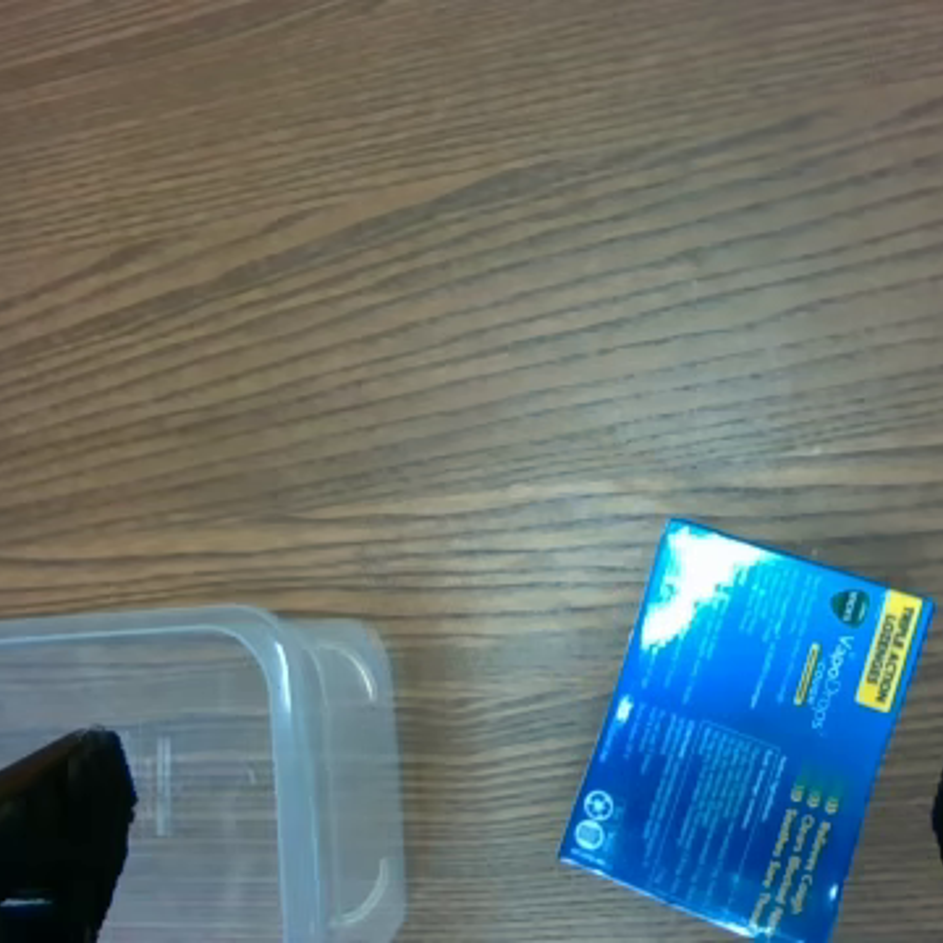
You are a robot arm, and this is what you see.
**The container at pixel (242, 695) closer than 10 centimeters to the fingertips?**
Nope.

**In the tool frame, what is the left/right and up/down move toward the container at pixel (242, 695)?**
Left: 10.6 centimeters; down: 13.9 centimeters.

